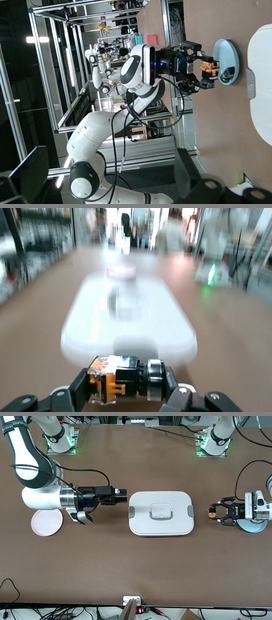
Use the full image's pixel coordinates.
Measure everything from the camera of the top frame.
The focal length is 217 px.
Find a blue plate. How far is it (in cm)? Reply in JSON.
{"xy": [224, 54], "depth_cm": 85.0}
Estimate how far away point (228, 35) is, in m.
0.823
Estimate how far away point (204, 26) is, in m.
1.045
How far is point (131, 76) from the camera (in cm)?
59.3
